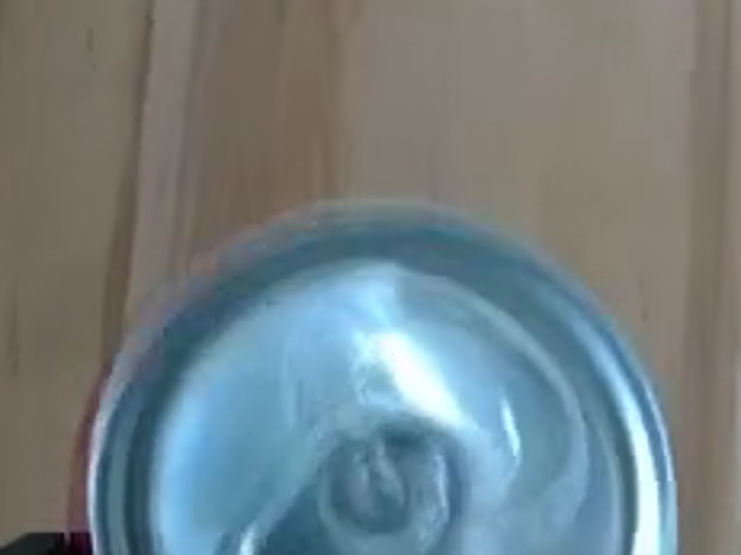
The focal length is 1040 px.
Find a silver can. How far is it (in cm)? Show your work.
Pixel: (376, 498)
Opposite edges: (78, 503), (675, 503)
Span in pixels = 675 - 78 = 597 px
Real span ≈ 5.9 cm
Depth = focal length × real span / span in pixels = 1040 × 5.9 / 597 = 10.3 cm
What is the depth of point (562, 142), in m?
0.228
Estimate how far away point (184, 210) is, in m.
0.227
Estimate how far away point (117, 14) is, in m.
0.234
